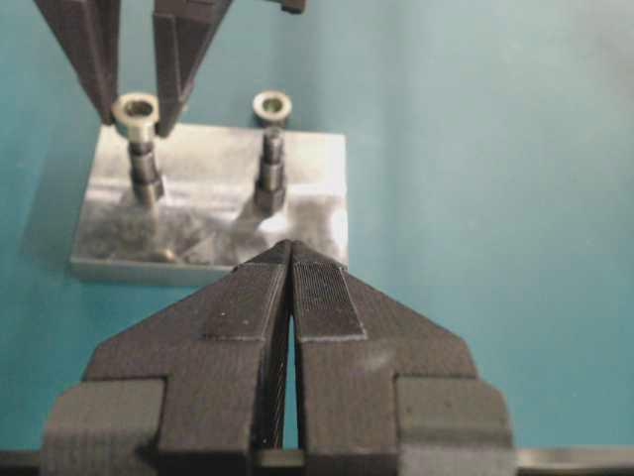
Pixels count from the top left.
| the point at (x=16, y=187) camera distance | 38.0 cm |
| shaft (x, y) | (x=147, y=173) |
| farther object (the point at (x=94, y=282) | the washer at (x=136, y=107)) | The point at (x=94, y=282) |
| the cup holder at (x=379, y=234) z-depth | Cup holder not visible |
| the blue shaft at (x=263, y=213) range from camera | Not in view |
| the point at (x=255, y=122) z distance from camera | 42.3 cm |
